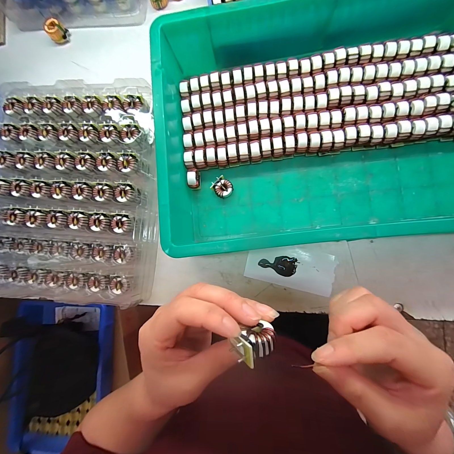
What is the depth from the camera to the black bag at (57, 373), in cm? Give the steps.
Edges: (68, 321), (59, 416)
True size across the line of sight ~ 25.7 cm
Apparent size = sqrt((68 - 59)**2 + (416 - 321)**2) = 95 px
Focal length ~ 220 px
Depth = focal length * true size / apparent size = 220 * 25.7 / 95 = 59.5 cm
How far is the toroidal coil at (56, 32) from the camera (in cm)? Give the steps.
Edges: (45, 21), (67, 42)
True size across the line of sight ~ 5.1 cm
Apparent size = sqrt((67 - 45)**2 + (42 - 21)**2) = 30 px
Depth = focal length * true size / apparent size = 220 * 5.1 / 30 = 37.4 cm
